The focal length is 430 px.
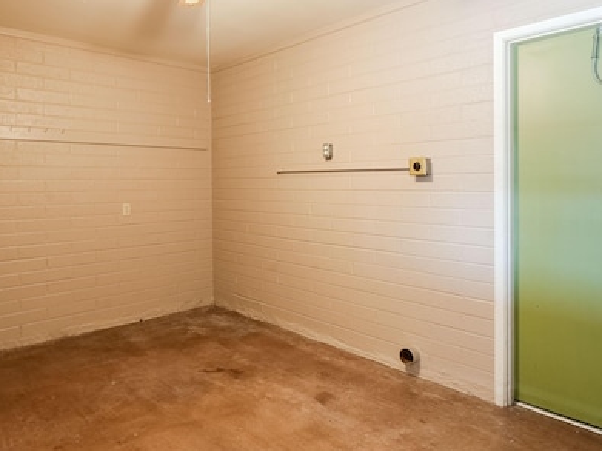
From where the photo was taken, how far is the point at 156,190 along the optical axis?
4252mm

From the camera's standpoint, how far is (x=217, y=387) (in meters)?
2.88

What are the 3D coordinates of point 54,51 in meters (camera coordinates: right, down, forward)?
(-2.13, -1.50, 3.46)

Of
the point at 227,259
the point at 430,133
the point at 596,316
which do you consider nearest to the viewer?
the point at 596,316

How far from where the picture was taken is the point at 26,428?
2334 millimetres

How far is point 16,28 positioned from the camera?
3190 millimetres

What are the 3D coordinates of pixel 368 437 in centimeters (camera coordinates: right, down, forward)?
(34, 110, 236)

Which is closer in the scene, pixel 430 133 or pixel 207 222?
pixel 430 133

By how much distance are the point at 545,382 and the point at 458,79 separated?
6.12ft

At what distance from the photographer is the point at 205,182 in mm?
4662

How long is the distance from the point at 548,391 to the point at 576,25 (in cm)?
202

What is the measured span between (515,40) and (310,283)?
2.34 metres

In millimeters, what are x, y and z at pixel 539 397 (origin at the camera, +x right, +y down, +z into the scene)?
(1368, 987, 2689)

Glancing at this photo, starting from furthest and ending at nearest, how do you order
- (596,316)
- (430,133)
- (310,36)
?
(310,36), (430,133), (596,316)

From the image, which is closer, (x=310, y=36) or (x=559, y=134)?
(x=559, y=134)

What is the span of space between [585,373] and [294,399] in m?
1.62

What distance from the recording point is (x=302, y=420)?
8.24ft

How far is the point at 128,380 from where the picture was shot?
9.64 ft

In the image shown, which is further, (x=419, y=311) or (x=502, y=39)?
(x=419, y=311)

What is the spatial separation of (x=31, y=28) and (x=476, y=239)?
367 centimetres

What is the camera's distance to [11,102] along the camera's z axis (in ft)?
10.7

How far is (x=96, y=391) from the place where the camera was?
2.77 meters

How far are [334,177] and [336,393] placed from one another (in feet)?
5.25
